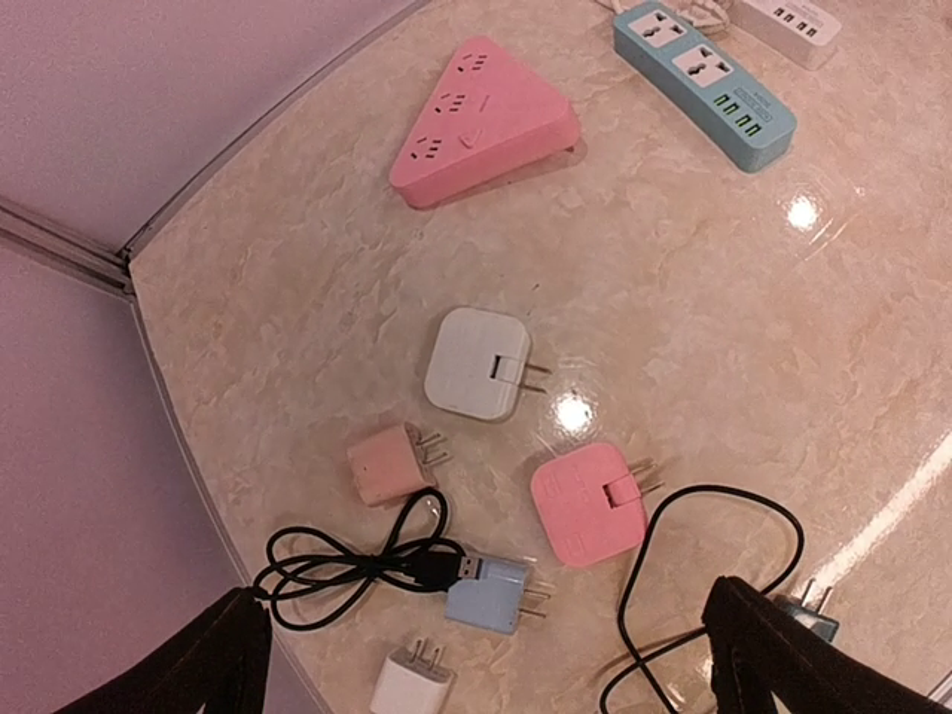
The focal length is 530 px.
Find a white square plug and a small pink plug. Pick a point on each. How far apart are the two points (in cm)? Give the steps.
White square plug: at (476, 362), depth ≈ 32.2 cm
Small pink plug: at (387, 461), depth ≈ 31.1 cm
Gap in the image plane ≈ 8.1 cm
Depth gap = 32.2 - 31.1 = 1.1 cm
Total distance = sqrt(gap in the image plane^2 + depth gap^2) = sqrt(8.1^2 + 1.1^2) = 8.2 cm
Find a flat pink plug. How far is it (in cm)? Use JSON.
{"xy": [588, 503], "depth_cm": 28.6}
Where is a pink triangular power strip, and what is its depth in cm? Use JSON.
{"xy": [484, 119], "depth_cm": 33.1}
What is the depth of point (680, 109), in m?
0.338
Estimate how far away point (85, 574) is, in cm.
25.8
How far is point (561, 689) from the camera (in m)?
0.278
